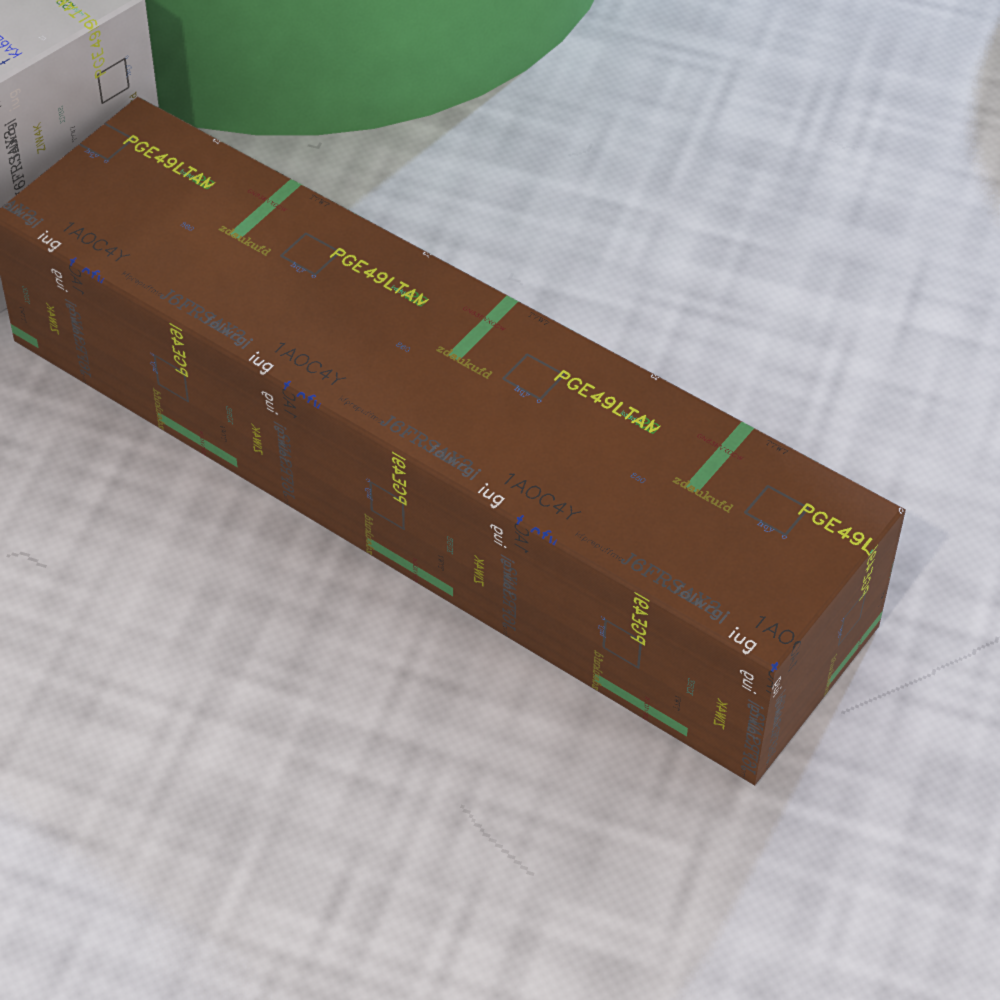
Check whether the distance from the camera to the box at 453,433 is below 1000 millimetres.
A: No
B: Yes
B

Check whether the distance from the camera to the surface at 888,705 exceeds 1200 millimetres.
A: Yes
B: No
B

How far into the scene is the surface at 610,667, counting from the camera?
A: 293 millimetres
B: 478 millimetres
B

how far is the surface at 610,667 from the box at 453,433 in real life
A: 86 millimetres
B: 55 millimetres
C: 135 millimetres
D: 211 millimetres
B

Does the surface at 76,437 lie farther from the camera than the surface at 556,961?
A: No
B: Yes
B

Between the surface at 556,961 and the surface at 76,437, what's the distance?
A: 1494 millimetres
B: 712 millimetres
C: 162 millimetres
D: 340 millimetres
C

Does the surface at 78,829 fall at a range of less than 800 millimetres from the camera?
A: Yes
B: No
A

